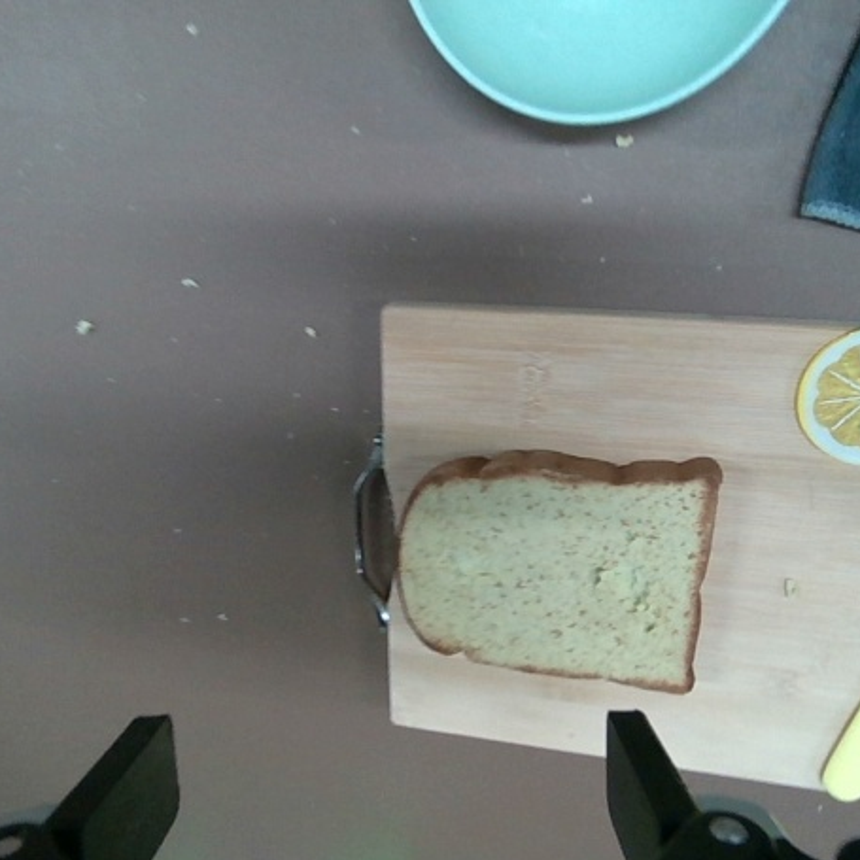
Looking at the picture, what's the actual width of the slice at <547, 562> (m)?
about 0.14 metres
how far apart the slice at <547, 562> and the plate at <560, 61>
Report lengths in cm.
about 21 centimetres
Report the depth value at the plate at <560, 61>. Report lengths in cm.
about 26 centimetres
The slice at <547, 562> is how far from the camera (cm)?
about 34 centimetres
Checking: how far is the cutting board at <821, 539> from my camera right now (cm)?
about 32 centimetres
